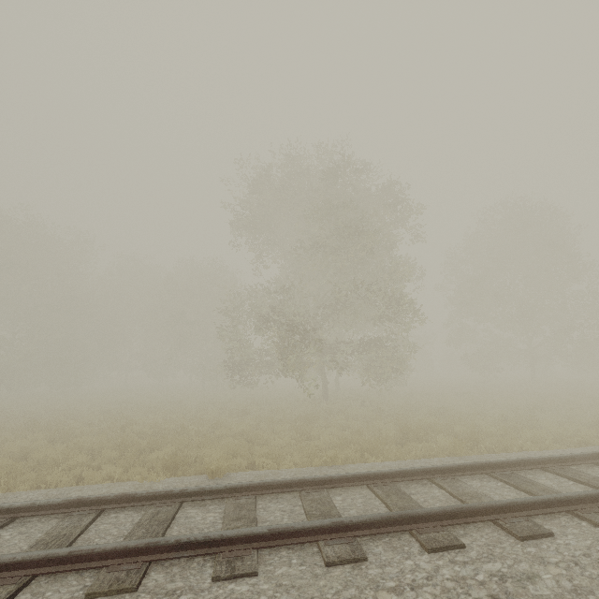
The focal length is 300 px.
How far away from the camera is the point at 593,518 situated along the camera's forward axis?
4051mm

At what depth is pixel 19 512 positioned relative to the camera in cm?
464

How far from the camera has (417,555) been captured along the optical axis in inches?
137

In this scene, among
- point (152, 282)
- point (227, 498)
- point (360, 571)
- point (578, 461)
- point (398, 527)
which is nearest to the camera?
point (360, 571)

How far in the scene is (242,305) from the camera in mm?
21125

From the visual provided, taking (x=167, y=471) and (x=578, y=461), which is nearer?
(x=578, y=461)

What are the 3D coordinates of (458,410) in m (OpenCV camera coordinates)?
(8.04, 5.62, 15.18)

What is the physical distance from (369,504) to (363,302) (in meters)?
12.8

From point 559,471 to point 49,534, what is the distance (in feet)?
28.0

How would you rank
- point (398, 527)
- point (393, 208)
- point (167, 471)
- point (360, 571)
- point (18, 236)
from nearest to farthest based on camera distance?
point (360, 571) < point (398, 527) < point (167, 471) < point (393, 208) < point (18, 236)

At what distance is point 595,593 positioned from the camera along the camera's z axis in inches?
119

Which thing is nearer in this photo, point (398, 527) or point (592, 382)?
point (398, 527)

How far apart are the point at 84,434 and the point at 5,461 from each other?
3714 millimetres

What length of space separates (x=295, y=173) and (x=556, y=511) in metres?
19.3

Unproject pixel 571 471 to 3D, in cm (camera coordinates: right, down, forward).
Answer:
(518, 327, 571)

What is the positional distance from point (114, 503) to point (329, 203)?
1454cm

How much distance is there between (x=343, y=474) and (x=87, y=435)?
37.0 feet

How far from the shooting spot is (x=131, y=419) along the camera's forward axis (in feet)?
44.5

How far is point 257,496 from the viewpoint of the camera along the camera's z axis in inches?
204

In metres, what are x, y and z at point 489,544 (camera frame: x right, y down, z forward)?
(2.31, 2.98, 3.64)

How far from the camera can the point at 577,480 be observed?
5.31 metres

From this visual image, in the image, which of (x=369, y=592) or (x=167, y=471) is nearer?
(x=369, y=592)
